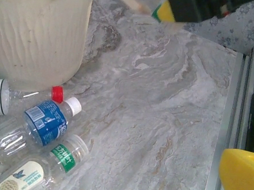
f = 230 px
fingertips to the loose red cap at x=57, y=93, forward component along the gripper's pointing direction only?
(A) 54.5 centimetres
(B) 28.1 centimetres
(B) 28.1 centimetres
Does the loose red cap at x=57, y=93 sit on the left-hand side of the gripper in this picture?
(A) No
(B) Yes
(B) Yes
